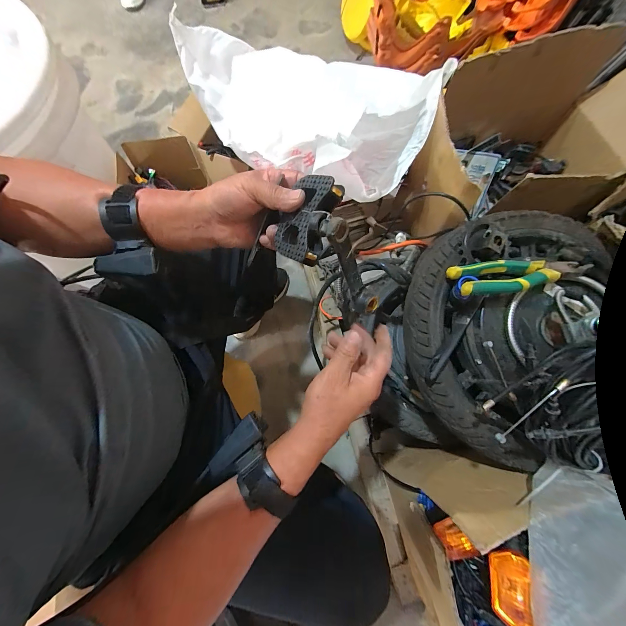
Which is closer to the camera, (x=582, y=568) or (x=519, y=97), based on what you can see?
(x=582, y=568)

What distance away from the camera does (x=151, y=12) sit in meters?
1.243

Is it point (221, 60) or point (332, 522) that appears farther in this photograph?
point (221, 60)

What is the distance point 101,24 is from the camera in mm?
1246

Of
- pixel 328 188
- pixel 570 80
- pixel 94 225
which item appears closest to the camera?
pixel 328 188

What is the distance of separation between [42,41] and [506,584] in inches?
42.86

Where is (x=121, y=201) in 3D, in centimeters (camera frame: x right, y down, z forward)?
(-19.4, -11.3, 27.0)

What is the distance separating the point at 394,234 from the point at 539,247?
12.34 inches

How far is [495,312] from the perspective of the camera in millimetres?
381

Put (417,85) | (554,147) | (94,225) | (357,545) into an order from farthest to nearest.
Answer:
(554,147), (417,85), (357,545), (94,225)

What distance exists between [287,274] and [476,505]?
0.741 meters

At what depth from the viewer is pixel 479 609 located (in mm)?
344

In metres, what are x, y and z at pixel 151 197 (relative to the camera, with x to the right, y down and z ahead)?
(-0.169, -0.121, 0.279)

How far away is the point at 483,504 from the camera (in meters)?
0.349

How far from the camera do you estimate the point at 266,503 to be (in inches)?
10.04

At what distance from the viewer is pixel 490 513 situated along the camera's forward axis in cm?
33.4

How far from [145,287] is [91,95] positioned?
4.275 ft

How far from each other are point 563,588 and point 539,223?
449mm

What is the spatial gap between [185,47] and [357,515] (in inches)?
33.69

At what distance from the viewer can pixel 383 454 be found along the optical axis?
0.667 m

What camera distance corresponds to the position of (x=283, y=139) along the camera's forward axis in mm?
571

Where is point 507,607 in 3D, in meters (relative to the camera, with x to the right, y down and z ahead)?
(0.221, 0.335, 0.302)

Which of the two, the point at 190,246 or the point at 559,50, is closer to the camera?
the point at 190,246
